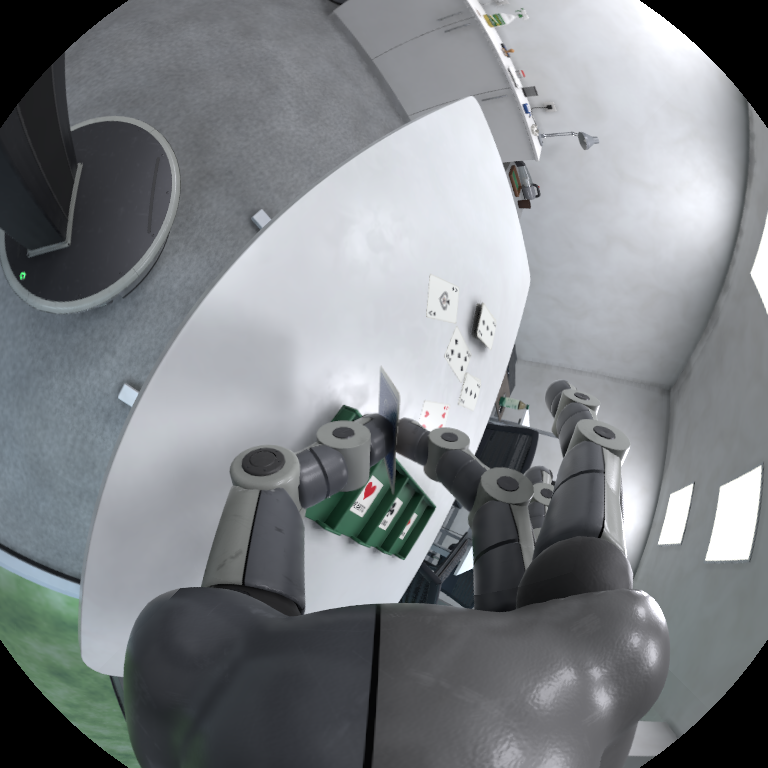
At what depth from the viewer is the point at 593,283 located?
2.205m

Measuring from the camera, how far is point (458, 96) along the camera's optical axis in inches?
40.27

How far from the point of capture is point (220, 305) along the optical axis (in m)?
0.158

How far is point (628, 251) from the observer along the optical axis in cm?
164.4

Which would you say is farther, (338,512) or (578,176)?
(578,176)

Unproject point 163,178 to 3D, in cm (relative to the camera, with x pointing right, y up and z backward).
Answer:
(-61.3, 57.1, -44.3)

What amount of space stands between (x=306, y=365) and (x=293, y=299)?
0.055 m

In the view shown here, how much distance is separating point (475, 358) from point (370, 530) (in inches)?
13.65

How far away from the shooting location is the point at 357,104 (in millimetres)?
1066

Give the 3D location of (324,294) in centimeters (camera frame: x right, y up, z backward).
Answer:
(-5.0, 7.5, -22.2)

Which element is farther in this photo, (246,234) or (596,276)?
(596,276)

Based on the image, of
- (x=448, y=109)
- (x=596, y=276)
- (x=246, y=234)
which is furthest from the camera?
(x=596, y=276)

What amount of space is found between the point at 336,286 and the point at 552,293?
3.280 meters

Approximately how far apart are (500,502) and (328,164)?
1.570 metres

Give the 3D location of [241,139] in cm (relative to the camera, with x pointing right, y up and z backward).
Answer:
(-60.1, 103.1, -73.6)

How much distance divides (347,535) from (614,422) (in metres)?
4.091

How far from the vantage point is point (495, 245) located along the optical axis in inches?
19.56

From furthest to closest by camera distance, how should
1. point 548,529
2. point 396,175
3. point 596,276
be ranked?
point 596,276, point 396,175, point 548,529

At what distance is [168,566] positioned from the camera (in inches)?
5.54

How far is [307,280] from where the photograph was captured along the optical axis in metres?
0.206

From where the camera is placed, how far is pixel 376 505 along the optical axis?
33.6cm

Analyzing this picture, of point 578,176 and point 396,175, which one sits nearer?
point 396,175

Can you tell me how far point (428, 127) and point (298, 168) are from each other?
1.068 metres
